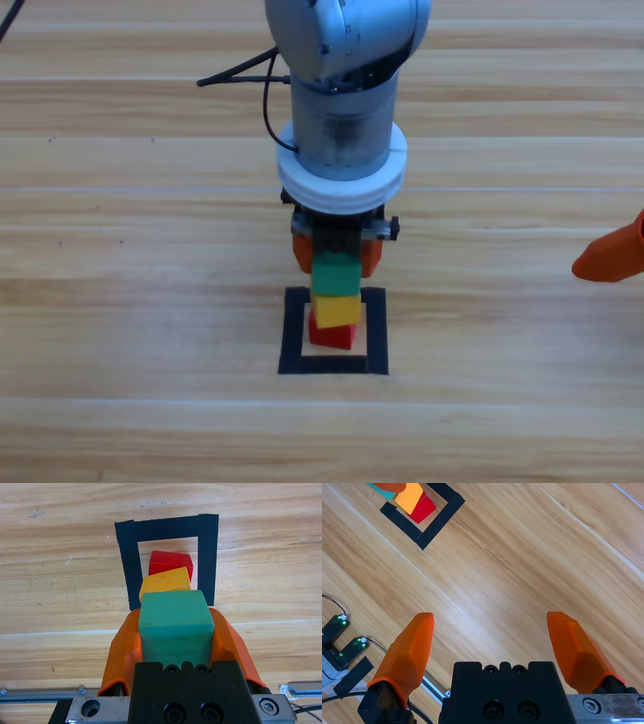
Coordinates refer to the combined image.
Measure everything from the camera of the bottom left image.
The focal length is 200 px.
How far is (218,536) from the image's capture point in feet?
0.666

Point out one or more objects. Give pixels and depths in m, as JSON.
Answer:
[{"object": "green cube", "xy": [175, 626], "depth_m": 0.108}]

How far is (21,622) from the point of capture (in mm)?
264

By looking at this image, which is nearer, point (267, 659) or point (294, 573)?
point (294, 573)

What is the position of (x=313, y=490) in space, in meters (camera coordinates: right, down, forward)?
(0.138, -0.103, 0.180)

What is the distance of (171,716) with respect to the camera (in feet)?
0.212

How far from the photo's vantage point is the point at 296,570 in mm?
216

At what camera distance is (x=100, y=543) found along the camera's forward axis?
0.211m

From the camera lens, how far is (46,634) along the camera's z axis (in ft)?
0.893

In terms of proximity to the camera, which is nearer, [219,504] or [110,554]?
[219,504]

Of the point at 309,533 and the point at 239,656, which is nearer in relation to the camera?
the point at 239,656

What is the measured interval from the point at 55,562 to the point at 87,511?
0.068 m

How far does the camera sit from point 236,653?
94mm

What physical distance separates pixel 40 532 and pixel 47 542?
0.46 inches

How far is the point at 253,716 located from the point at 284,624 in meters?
0.230

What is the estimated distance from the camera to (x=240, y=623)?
25.3cm

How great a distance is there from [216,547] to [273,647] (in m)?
0.163

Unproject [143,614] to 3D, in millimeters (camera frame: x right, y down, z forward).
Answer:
(-10, 7, 116)
